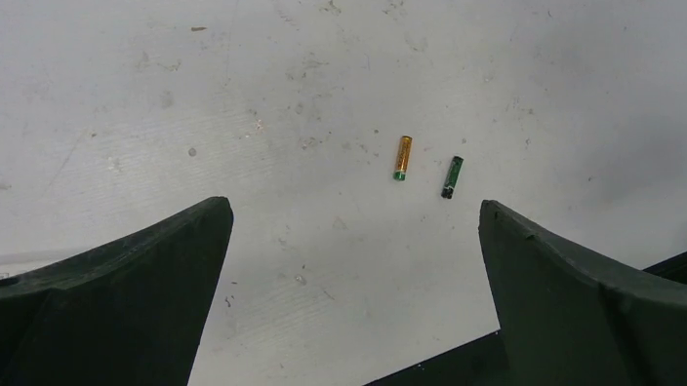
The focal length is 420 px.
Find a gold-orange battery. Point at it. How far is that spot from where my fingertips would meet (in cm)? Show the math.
Where the fingertips would meet: at (353, 205), depth ~ 14.9 cm
Gold-orange battery: at (403, 152), depth ~ 40.7 cm
Forward = object depth - fingertip depth = 40.7 - 14.9 = 25.8 cm
Right of the fingertips ~ 3.9 cm
Down from the fingertips ~ -2.1 cm
Straight-line distance = sqrt(forward**2 + right**2 + down**2) = sqrt(25.8**2 + 3.9**2 + (-2.1)**2) = 26.2 cm
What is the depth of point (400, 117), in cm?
41.8
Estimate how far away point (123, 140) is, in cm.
34.6
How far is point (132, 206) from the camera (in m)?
0.34
